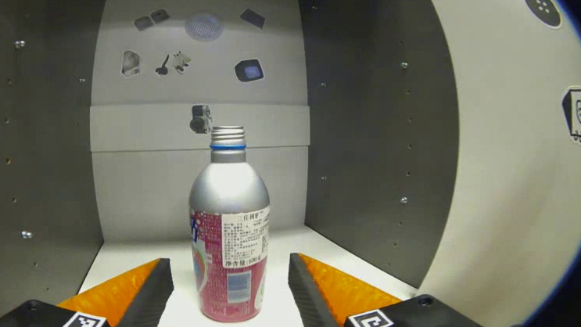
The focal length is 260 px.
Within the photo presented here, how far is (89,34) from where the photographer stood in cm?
22.4

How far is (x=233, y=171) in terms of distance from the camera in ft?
0.561

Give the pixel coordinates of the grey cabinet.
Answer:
(3,137)

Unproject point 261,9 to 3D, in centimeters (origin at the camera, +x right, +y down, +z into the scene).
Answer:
(-3.6, -33.0, 39.2)

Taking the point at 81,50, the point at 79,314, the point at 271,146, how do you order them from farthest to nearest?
the point at 271,146, the point at 81,50, the point at 79,314

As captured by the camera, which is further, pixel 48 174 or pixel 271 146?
pixel 271 146

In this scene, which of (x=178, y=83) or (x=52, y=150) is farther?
(x=178, y=83)

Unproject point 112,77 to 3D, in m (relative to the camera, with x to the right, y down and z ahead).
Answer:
(-0.264, -0.149, 0.286)

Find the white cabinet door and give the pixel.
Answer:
[503, 137]

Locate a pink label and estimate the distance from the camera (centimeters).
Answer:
[230,231], 16.2 centimeters

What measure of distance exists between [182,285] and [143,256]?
104 mm

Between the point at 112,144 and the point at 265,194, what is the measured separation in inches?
10.58

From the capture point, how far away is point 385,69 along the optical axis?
27.6 centimetres

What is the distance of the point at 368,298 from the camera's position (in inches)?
3.90

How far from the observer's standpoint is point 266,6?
396mm

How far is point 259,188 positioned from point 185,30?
34.5 cm

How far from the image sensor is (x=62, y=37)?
0.149 meters

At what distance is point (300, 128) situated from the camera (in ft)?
1.438

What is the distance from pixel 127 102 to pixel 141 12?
0.615 feet

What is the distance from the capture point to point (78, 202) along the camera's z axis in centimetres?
22.4
